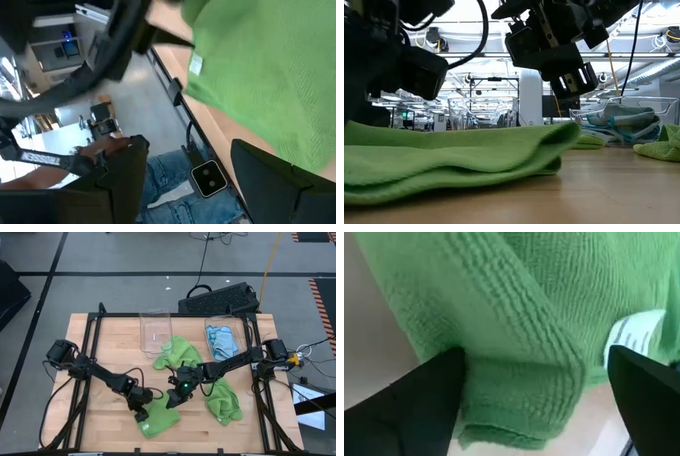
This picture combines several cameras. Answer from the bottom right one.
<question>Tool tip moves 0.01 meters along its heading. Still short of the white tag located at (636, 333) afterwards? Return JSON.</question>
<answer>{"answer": true}</answer>
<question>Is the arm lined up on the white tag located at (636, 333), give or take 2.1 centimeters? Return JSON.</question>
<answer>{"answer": false}</answer>
